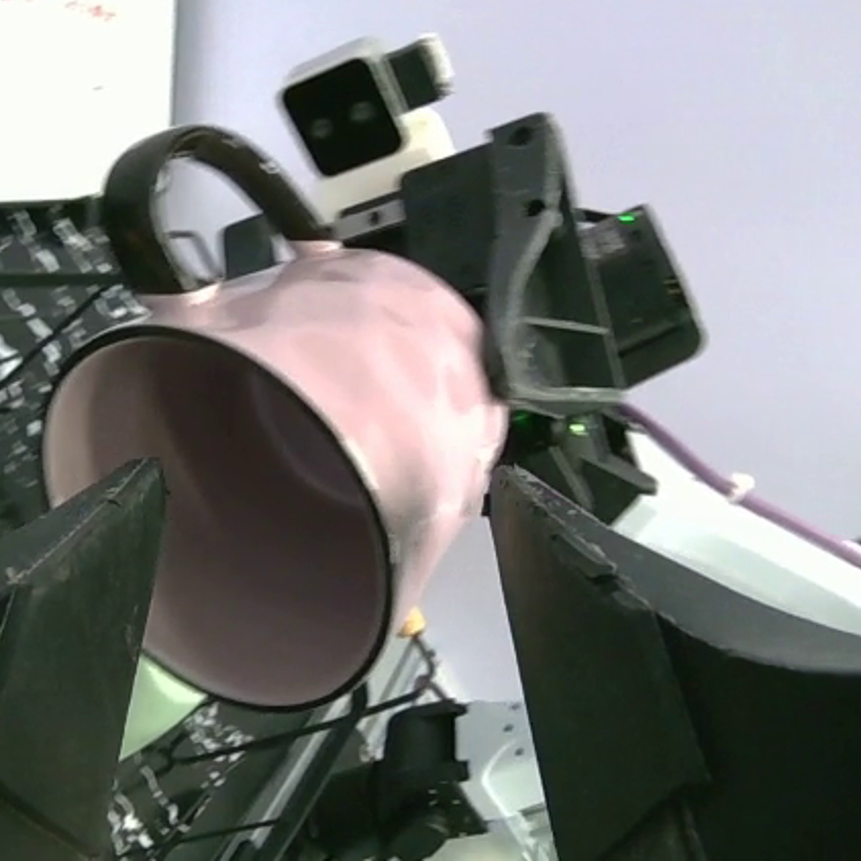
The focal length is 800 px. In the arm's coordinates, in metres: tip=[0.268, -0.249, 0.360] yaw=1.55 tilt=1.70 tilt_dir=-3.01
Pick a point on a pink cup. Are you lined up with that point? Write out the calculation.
Pink cup: pixel (284, 351)
Where the gripper would land, going straight down: (329, 481)
Error right in the picture ≈ -0.018 m
Error up in the picture ≈ 0.017 m
Picture right, in the arm's axes = (cos(yaw), sin(yaw)) = (cos(1.55), sin(1.55)) = (0.021, 1.000)
Picture up, in the arm's axes = (-sin(yaw), cos(yaw)) = (-1.000, 0.021)
Move = error right × picture right + error up × picture up = -0.018 × (0.021, 1.000) + 0.017 × (-1.000, 0.021) = (-0.017, -0.018) m
New position = tip + move = (0.268, -0.249) + (-0.017, -0.018) = (0.251, -0.267) m
Length of the move = √((-0.017)² + (-0.018)²) = 0.025 m
Lined up (within 0.02 m)? 0.025 ≥ 0.02, so no
